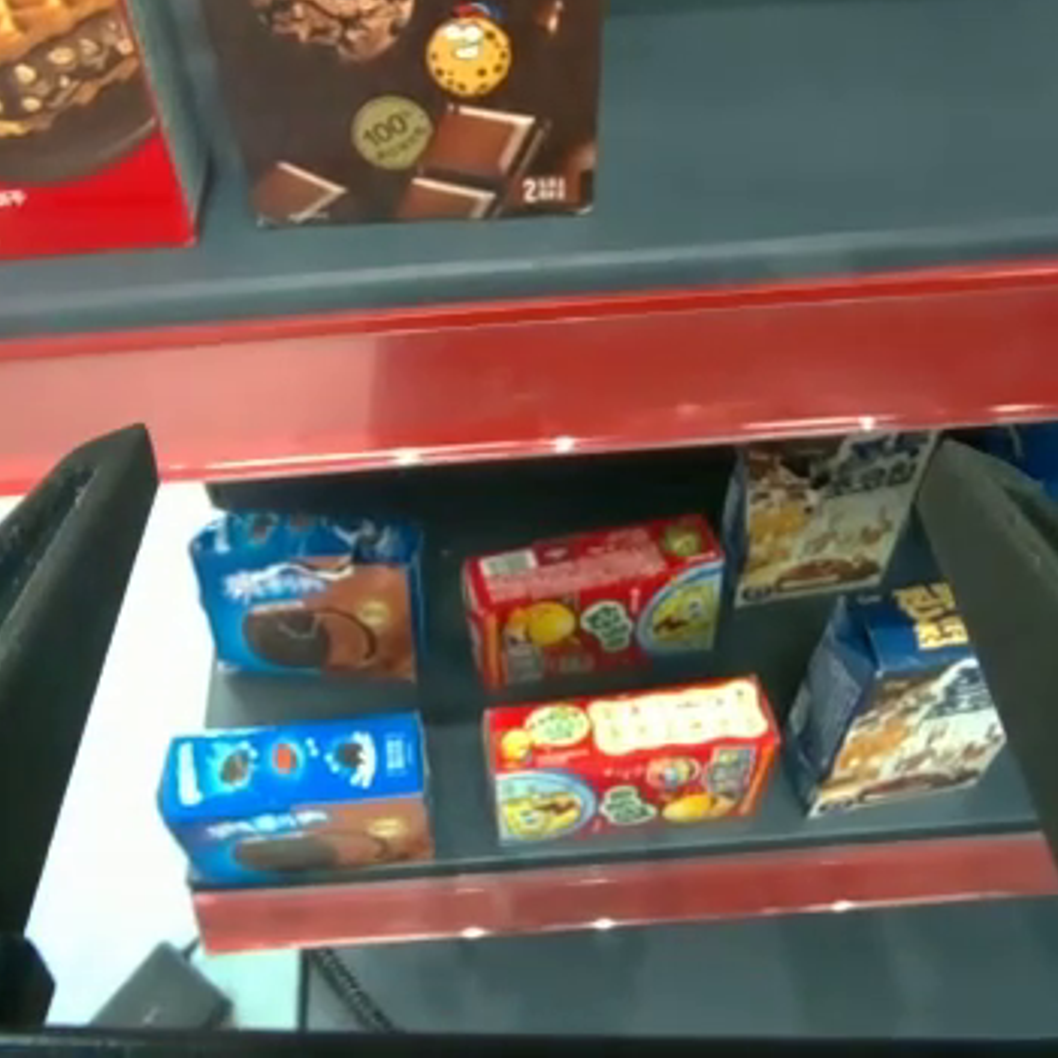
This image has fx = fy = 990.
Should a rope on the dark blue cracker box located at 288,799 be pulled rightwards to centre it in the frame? yes
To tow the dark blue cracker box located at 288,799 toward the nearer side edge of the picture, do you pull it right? no
